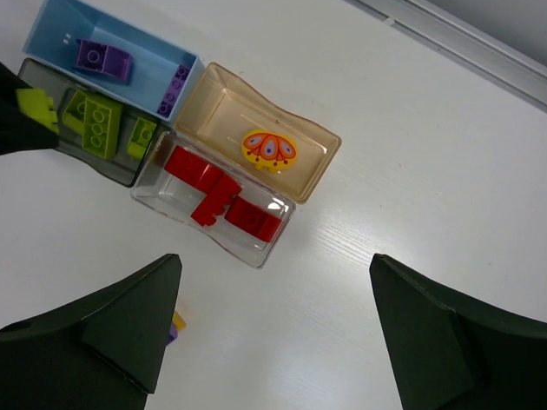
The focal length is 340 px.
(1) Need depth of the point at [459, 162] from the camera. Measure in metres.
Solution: The point at [459, 162] sits about 0.408 m away.
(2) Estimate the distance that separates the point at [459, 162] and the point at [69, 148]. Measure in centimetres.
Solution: Around 47.6 cm.
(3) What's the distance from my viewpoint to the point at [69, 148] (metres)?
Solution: I'd estimate 0.420 m.
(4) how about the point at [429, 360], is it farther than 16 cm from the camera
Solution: No.
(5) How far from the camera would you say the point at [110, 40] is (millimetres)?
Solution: 420 mm from the camera.
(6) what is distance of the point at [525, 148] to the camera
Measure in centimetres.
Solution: Its depth is about 40.4 cm.
